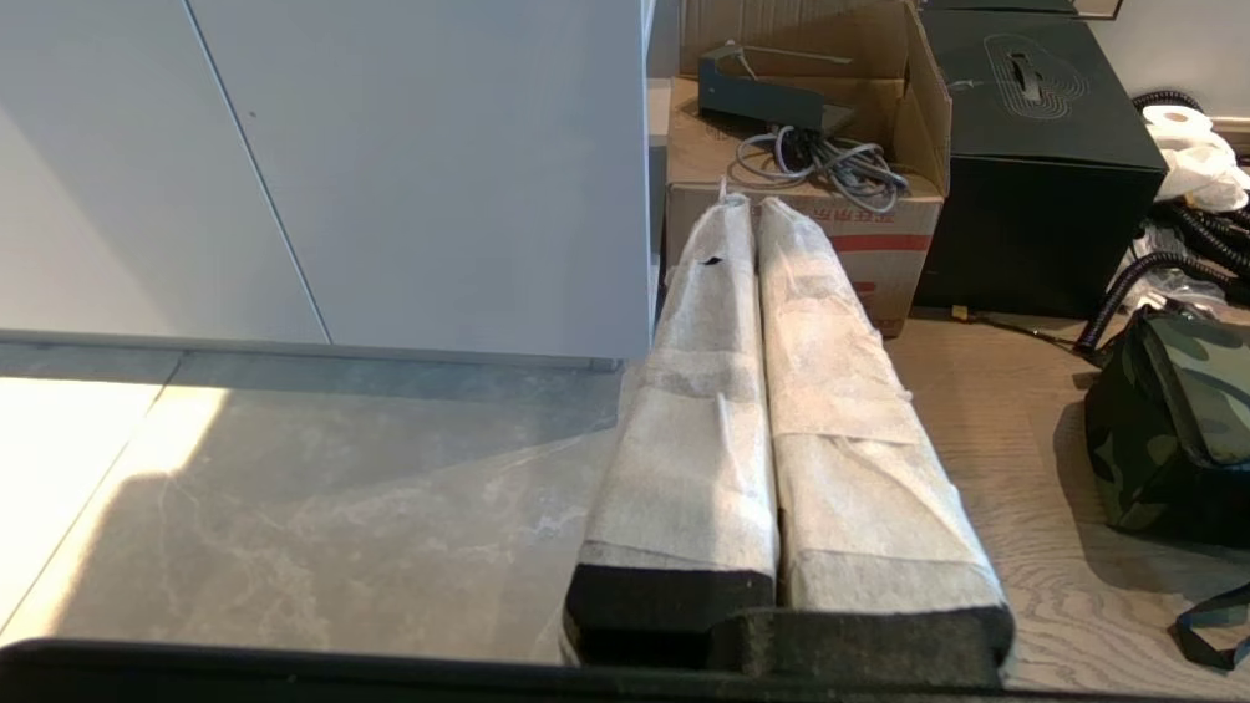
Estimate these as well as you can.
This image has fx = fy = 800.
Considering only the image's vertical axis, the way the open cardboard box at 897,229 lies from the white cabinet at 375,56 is down.
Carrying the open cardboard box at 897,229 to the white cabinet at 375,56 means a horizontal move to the left in the frame.
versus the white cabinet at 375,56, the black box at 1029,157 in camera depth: farther
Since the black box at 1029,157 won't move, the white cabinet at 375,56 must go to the right in the image to meet it.
